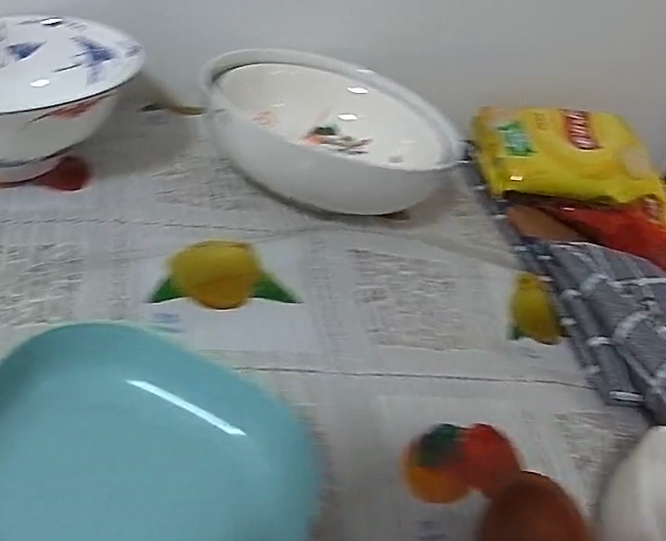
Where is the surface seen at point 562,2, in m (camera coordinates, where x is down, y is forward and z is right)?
(-0.289, 0.532, 0.251)

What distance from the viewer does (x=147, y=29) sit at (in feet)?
1.50

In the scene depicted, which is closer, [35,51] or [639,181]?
[35,51]

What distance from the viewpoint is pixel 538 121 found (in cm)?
53.3

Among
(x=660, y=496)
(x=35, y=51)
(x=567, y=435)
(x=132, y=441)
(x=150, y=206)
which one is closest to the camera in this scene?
(x=132, y=441)

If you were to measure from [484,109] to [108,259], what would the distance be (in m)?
0.41

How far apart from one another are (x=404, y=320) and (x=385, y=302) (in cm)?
1.7

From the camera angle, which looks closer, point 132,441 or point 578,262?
point 132,441

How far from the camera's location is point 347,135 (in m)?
0.51

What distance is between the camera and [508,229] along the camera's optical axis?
51.2cm

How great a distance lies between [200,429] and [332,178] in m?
0.19

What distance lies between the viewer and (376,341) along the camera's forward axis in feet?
1.14

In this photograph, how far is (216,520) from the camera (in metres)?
0.22

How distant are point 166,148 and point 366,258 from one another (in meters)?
0.18

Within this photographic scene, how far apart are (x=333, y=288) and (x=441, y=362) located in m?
0.08

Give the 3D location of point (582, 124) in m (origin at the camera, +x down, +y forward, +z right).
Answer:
(-0.154, 0.528, 0.248)

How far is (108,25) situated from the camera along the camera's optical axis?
440 millimetres

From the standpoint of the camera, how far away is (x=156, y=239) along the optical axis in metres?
0.35

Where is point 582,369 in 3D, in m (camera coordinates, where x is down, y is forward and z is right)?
(0.061, 0.411, 0.191)

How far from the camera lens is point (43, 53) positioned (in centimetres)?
41.1

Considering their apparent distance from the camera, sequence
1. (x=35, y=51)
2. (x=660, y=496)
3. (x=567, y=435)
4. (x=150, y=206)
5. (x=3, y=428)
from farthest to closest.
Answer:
(x=35, y=51), (x=150, y=206), (x=567, y=435), (x=660, y=496), (x=3, y=428)

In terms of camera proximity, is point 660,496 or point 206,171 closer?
point 660,496

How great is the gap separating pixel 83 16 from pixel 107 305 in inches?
11.13
